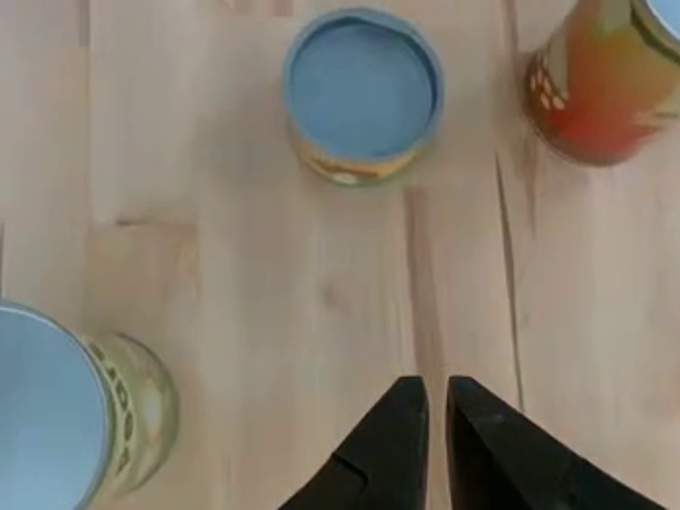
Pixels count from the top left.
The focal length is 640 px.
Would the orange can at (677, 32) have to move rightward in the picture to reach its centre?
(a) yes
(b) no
(b)
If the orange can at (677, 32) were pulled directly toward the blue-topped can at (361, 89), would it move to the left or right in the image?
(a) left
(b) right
(a)
